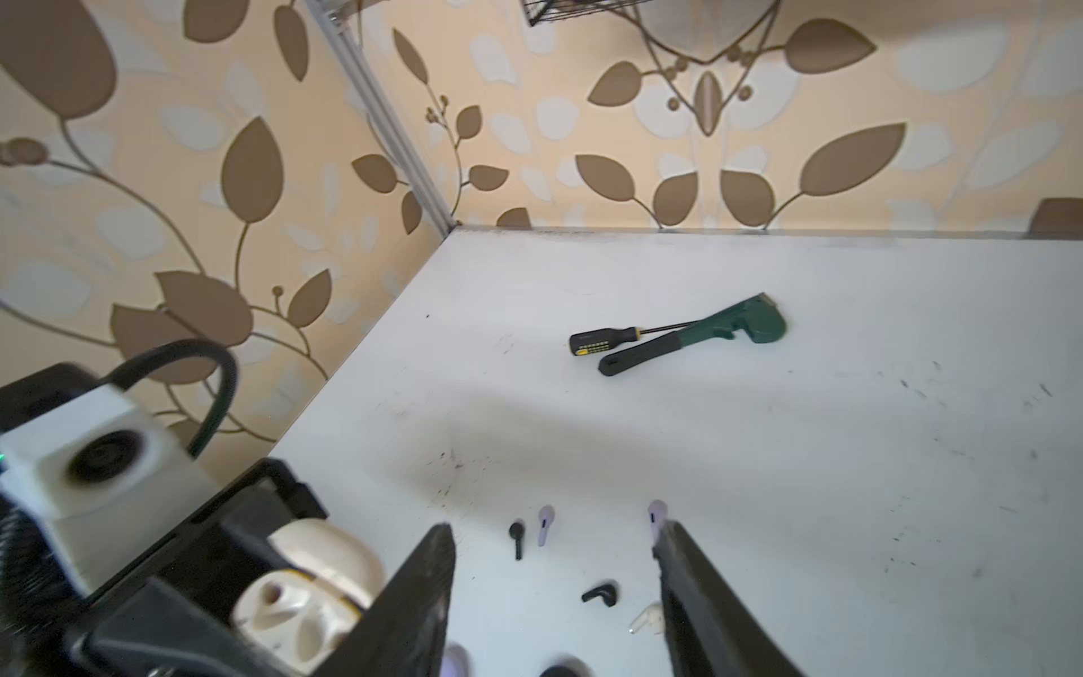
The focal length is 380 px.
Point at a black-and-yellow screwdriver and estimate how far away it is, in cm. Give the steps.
Pixel: (603, 339)
Opposite edges: (570, 346), (694, 322)
Size in the image = √((694 − 570)² + (346 − 322)²) = 126 px
Physical size ≈ 16.5 cm
Depth = focal length × physical size ÷ size in the image = 380 × 16.5 ÷ 126 = 49.8 cm
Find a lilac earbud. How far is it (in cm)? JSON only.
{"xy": [547, 513], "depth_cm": 40.1}
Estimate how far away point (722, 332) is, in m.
0.47
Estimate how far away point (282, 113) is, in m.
0.62
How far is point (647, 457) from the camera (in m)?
0.41
